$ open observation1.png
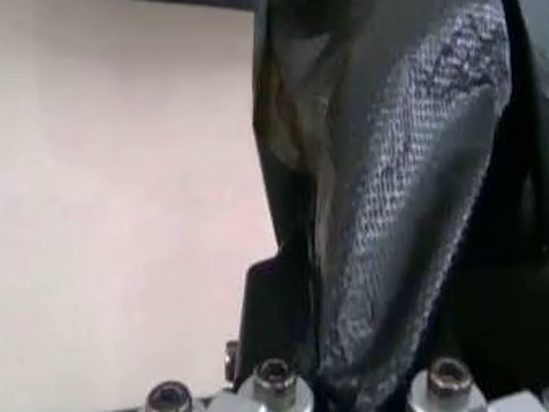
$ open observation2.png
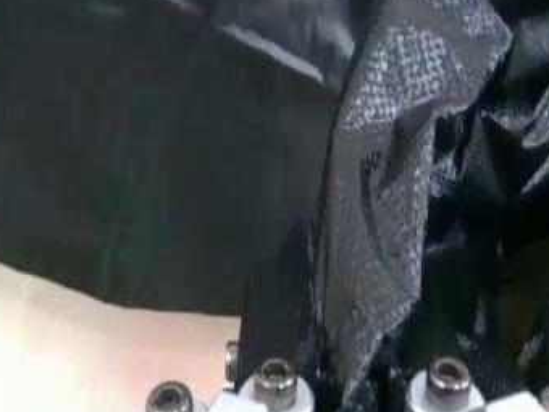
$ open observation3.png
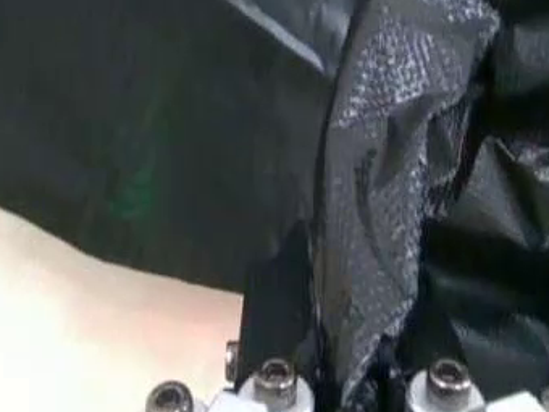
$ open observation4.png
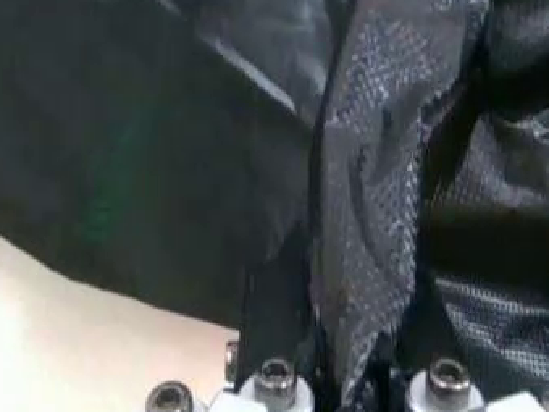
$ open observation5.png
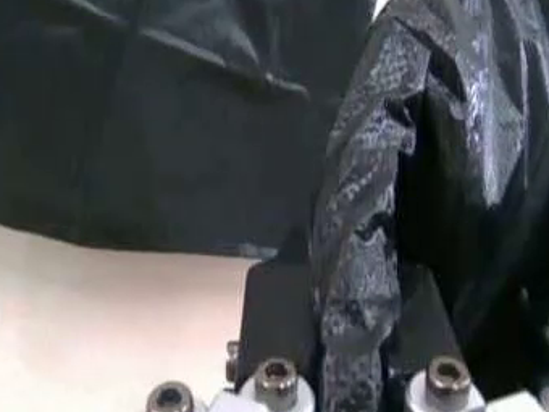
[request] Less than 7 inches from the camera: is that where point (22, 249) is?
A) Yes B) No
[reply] B
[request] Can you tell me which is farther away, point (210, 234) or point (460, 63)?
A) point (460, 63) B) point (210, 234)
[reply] B
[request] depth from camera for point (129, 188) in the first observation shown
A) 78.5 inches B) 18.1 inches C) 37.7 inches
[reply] B
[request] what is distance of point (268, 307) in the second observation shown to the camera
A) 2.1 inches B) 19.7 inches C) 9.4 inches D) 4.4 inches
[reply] D
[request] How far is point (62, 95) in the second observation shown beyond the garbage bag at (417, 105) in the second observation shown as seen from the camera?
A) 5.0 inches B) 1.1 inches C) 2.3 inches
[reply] A
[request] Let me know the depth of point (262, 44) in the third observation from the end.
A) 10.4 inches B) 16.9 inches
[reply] A
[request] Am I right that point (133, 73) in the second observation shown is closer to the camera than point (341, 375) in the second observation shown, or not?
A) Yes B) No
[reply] B
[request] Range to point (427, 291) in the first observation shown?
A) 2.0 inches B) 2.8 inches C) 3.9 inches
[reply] C
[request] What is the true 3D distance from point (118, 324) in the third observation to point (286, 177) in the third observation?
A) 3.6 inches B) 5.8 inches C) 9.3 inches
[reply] B
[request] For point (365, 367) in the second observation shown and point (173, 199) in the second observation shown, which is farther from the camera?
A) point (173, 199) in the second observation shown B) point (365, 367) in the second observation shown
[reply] A
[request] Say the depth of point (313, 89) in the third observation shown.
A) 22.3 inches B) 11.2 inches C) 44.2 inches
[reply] B
